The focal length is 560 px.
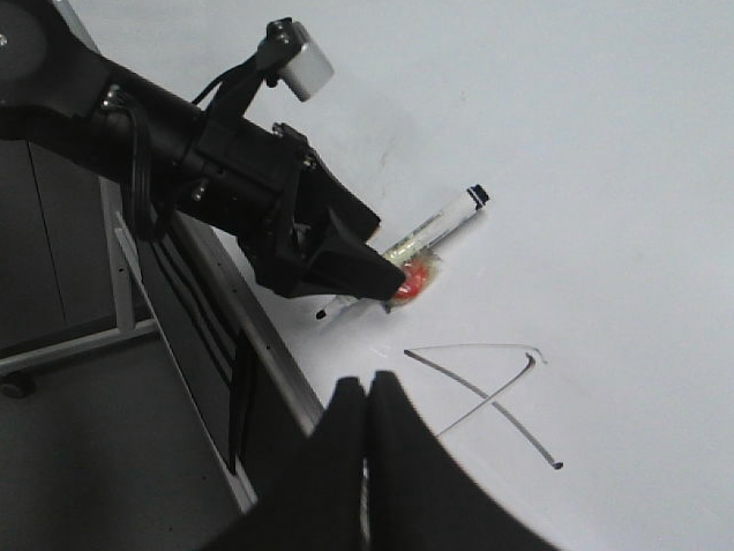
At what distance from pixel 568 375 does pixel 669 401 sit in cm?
4.9

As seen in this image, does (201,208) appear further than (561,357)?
No

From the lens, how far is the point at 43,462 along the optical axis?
128.5 centimetres

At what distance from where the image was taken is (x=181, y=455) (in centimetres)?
121.6

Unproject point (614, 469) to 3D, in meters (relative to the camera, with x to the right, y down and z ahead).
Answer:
(0.124, 0.097, 0.286)

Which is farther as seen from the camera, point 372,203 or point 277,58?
point 372,203

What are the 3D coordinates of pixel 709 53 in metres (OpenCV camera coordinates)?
(0.203, -0.132, 0.334)

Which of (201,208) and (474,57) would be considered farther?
(474,57)

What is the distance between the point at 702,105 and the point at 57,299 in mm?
1318

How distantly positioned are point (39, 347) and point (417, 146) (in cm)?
125.4

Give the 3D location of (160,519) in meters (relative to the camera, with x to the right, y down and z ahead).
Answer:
(-0.413, 0.488, 1.158)

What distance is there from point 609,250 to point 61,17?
0.299 meters

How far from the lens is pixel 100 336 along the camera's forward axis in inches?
53.37

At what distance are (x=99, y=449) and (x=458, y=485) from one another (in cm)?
138.1

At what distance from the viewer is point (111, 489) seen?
3.993ft

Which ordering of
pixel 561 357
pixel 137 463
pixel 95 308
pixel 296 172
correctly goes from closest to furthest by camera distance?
pixel 296 172 → pixel 561 357 → pixel 137 463 → pixel 95 308

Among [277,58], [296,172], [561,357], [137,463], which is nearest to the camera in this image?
[277,58]

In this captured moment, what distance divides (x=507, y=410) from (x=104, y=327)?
1.291 metres

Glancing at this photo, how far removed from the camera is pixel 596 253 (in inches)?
12.87

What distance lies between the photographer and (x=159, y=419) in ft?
4.166

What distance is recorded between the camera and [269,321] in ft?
1.387

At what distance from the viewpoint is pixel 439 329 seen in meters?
0.357

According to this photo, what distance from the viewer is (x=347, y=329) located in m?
0.389
